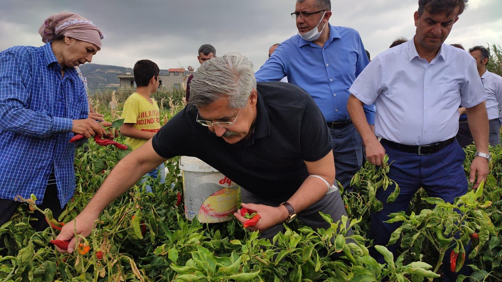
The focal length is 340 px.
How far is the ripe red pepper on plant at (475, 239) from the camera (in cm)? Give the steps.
Endpoints: (474, 232), (474, 247)
Actual size ≈ 6.6 cm
Apparent size = 247 - 232 = 15 px
Depth = focal length · actual size / apparent size = 340 · 6.6 / 15 = 149.6 cm
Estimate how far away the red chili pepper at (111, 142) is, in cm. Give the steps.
Endpoints: (93, 138), (127, 149)
Actual size ≈ 18.9 cm
Apparent size = √((127 - 93)² + (149 - 138)²) = 36 px
Depth = focal length · actual size / apparent size = 340 · 18.9 / 36 = 178.5 cm
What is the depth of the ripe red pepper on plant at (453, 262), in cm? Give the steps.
Endpoints: (454, 251), (451, 271)
Actual size ≈ 7.7 cm
Apparent size = √((454 - 451)² + (271 - 251)²) = 20 px
Depth = focal length · actual size / apparent size = 340 · 7.7 / 20 = 130.9 cm
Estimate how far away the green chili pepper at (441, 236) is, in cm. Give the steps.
Endpoints: (436, 229), (451, 242)
Actual size ≈ 6.7 cm
Apparent size = √((451 - 436)² + (242 - 229)²) = 20 px
Depth = focal length · actual size / apparent size = 340 · 6.7 / 20 = 113.9 cm
